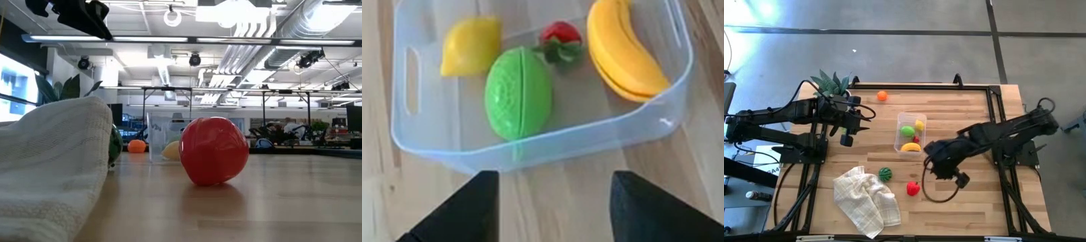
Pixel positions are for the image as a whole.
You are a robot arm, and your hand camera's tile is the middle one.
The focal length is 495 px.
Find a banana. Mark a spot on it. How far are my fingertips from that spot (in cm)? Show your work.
Where the fingertips would meet: at (565, 197), depth ≈ 11.0 cm
Banana: at (623, 49), depth ≈ 33.6 cm
Ahead = object depth − fingertip depth = 33.6 − 11.0 = 22.6 cm
Right of the fingertips ≈ 6.0 cm
Down from the fingertips ≈ -6.1 cm
Distance = √(ahead² + right² + down²) = √(22.6² + 6.0² + (-6.1)²) = 24.2 cm
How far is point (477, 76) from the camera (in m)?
0.411
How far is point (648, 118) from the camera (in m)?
0.316
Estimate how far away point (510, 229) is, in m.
0.351
